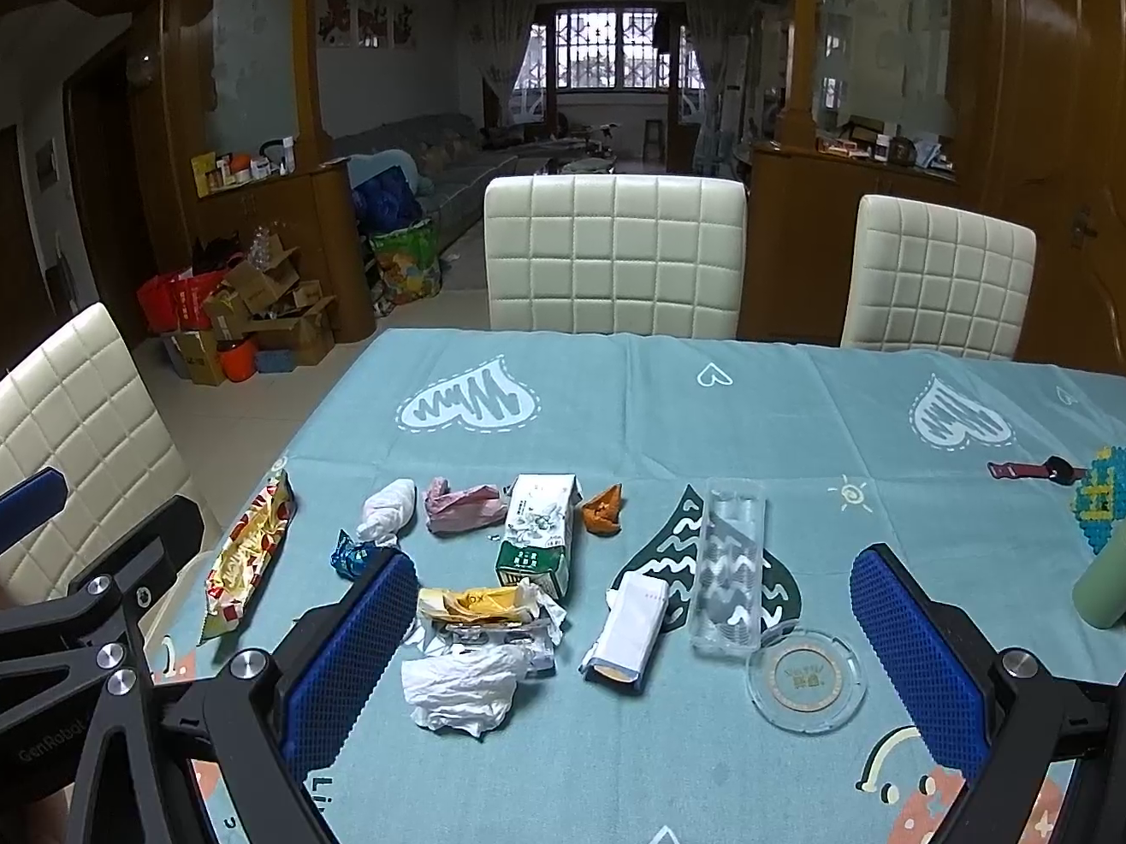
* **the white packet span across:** 37 mm
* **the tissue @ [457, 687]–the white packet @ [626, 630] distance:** 119 mm
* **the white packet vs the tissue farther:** the white packet
